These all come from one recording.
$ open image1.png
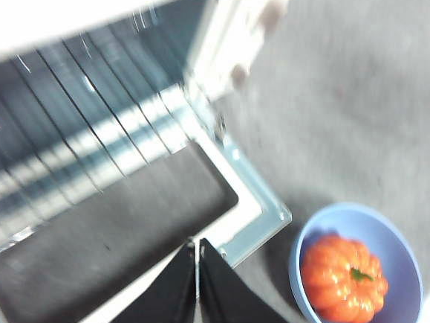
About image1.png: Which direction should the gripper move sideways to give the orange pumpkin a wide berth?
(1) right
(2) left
2
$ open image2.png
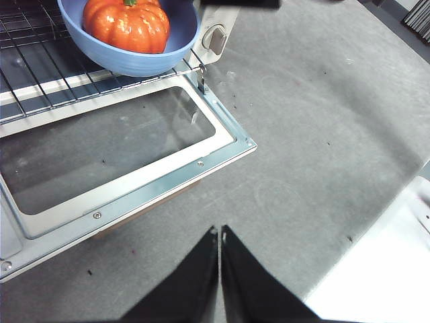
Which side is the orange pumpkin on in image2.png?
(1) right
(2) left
2
